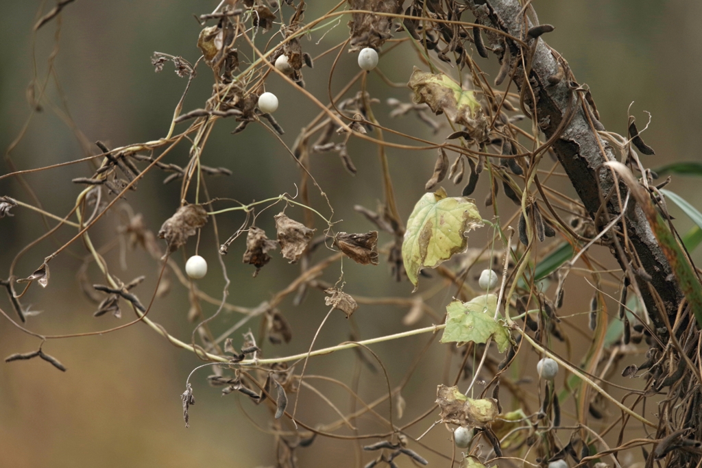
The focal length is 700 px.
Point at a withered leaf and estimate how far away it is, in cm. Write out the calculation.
Position in the image: (450, 101)
Edge pixels: (412, 72), (488, 131)
Size in pixels = sqrt((488 - 412)^2 + (131 - 72)^2) = 96 px
Real size ≈ 5.0 cm
Distance from the camera = focal length * real size / size in pixels = 700 * 5.0 / 96 = 36.5 cm
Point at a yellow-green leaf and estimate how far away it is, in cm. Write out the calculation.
Position in the image: (437, 231)
Edge pixels: (405, 269), (465, 197)
Size in pixels = sqrt((465 - 405)^2 + (269 - 197)^2) = 94 px
Real size ≈ 5.3 cm
Distance from the camera = focal length * real size / size in pixels = 700 * 5.3 / 94 = 39.5 cm
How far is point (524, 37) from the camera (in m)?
0.370
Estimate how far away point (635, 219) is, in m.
0.383
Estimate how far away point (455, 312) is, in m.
0.378
